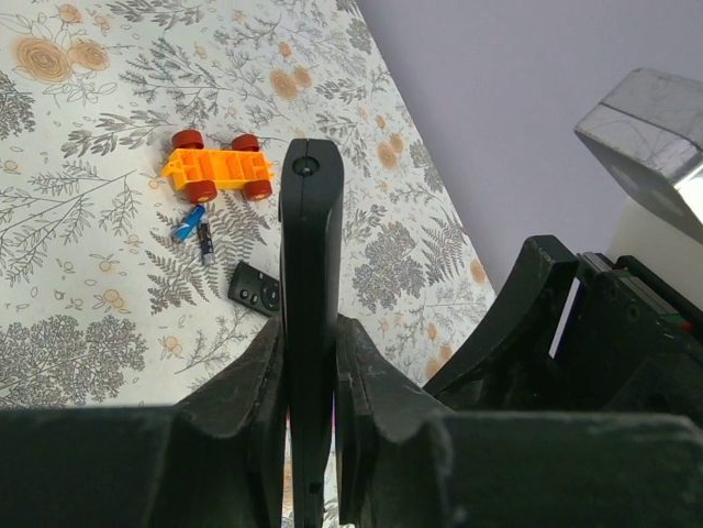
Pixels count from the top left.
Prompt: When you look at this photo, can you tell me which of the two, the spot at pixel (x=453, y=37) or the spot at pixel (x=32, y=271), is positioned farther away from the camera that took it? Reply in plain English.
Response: The spot at pixel (x=453, y=37) is further.

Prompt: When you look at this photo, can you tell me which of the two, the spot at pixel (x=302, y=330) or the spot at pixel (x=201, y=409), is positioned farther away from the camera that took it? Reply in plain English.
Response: The spot at pixel (x=302, y=330) is further.

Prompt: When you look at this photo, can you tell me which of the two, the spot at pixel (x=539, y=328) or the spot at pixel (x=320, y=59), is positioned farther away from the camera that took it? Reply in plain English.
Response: The spot at pixel (x=320, y=59) is further.

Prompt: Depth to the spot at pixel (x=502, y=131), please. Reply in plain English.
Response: The depth is 27.9 in.

